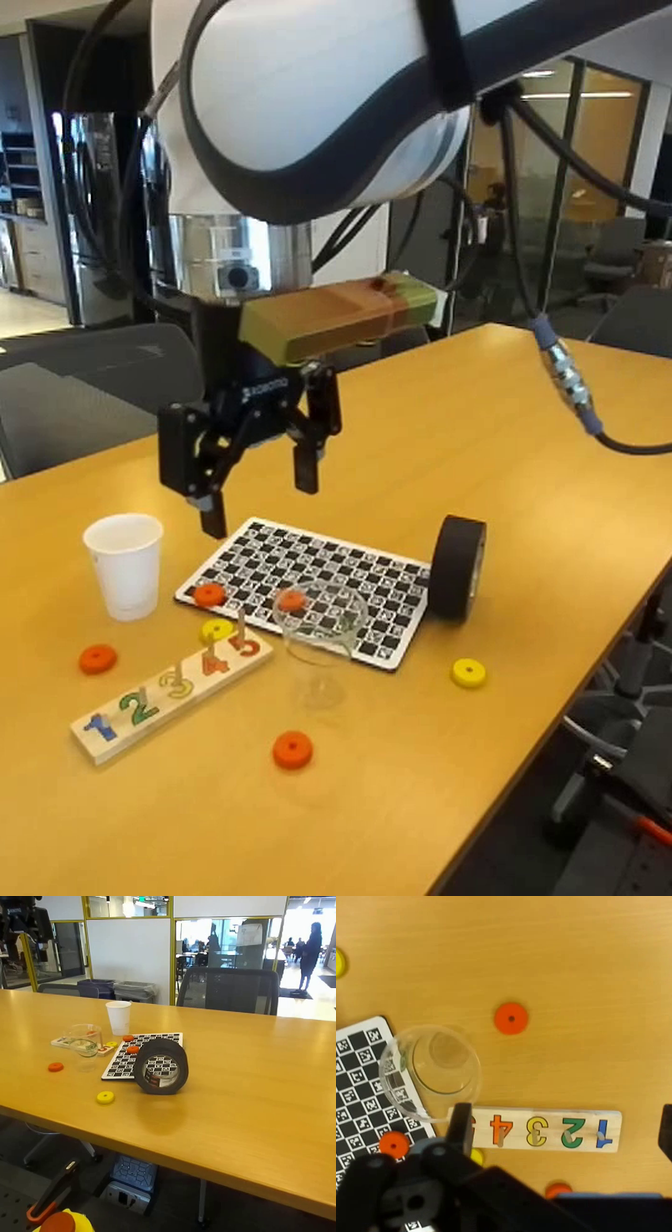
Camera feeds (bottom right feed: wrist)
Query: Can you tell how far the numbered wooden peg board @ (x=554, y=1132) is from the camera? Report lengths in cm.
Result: 44.2 cm from the camera.
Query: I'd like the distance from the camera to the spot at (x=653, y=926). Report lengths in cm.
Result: I'd say 38.9 cm.
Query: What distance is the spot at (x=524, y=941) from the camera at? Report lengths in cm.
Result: That's 39.6 cm.
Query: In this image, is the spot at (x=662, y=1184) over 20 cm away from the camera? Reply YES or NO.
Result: YES.
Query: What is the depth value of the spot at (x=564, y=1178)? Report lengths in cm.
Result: The spot at (x=564, y=1178) sits about 47.3 cm away.
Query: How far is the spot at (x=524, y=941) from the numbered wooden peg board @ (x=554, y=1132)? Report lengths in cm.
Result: I get 23.2 cm.
